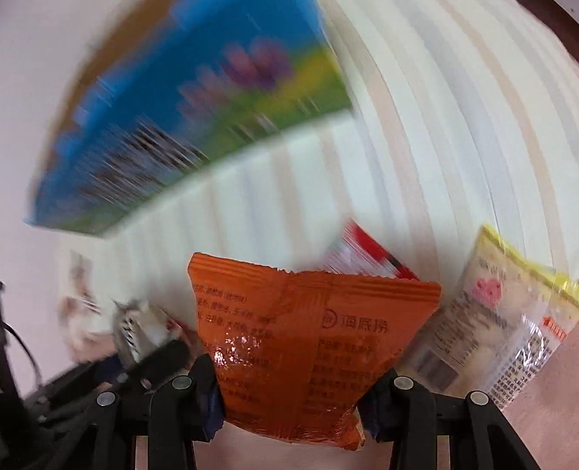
<question>If you measured from the camera, would point (x=155, y=187) or point (x=423, y=339) be closer? Answer in JSON.</question>
<answer>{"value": "point (x=423, y=339)"}</answer>
<question>If you measured from the camera, would point (x=432, y=234) or point (x=291, y=232) be closer? Answer in JSON.</question>
<answer>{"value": "point (x=432, y=234)"}</answer>
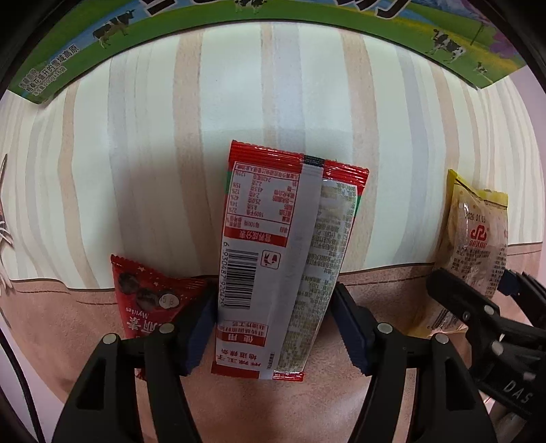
<question>If you measured from the camera, would point (x=276, y=93) or point (x=375, y=300) be closer? Answer in JSON.</question>
<answer>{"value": "point (x=276, y=93)"}</answer>
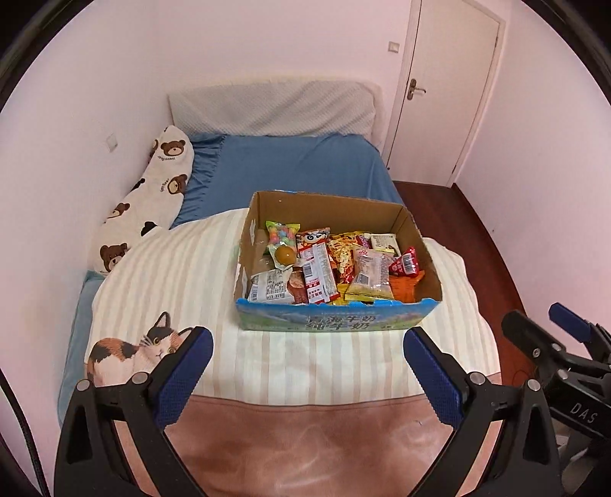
<question>If you measured from the camera, would point (x=337, y=382) or point (x=162, y=201) be closer? Answer in JSON.</question>
<answer>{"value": "point (x=337, y=382)"}</answer>
